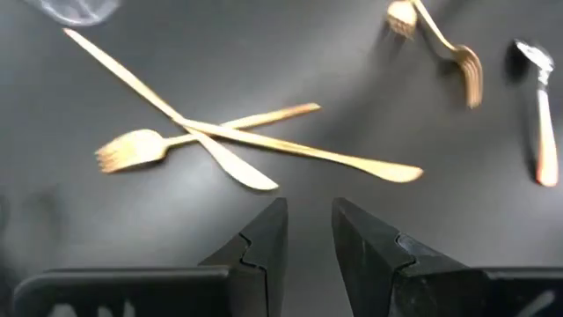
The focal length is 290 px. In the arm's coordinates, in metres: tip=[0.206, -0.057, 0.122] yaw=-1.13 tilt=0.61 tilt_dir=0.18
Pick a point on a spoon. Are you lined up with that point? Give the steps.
Spoon: at (534, 52)
Where the gripper would land if it went straight down: (269, 222)
Error right in the picture ≈ 0.303 m
Error up in the picture ≈ 0.190 m
Picture right, in the arm's axes = (cos(yaw), sin(yaw)) = (cos(-1.13), sin(-1.13)) = (0.427, -0.904)
Picture up, in the arm's axes = (-sin(yaw), cos(yaw)) = (0.904, 0.427)
Move = error right · picture right + error up · picture up = 0.303 · (0.427, -0.904) + 0.190 · (0.904, 0.427) = (0.301, -0.193) m
Goal = tip + move = (0.206, -0.057) + (0.301, -0.193) = (0.507, -0.250) m
Length of the move = √(0.301² + (-0.193)²) = 0.358 m
Lined up (within 0.02 m)? 0.358 ≥ 0.02, so no
